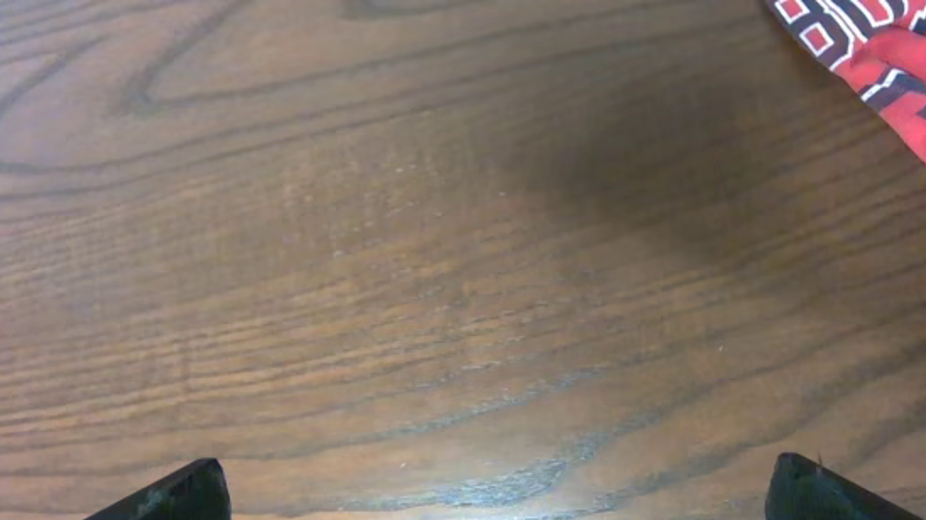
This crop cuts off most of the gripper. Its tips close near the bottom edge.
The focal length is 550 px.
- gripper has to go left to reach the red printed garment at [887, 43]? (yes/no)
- No.
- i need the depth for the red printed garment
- 196 mm.
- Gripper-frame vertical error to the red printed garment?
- 75 mm up.
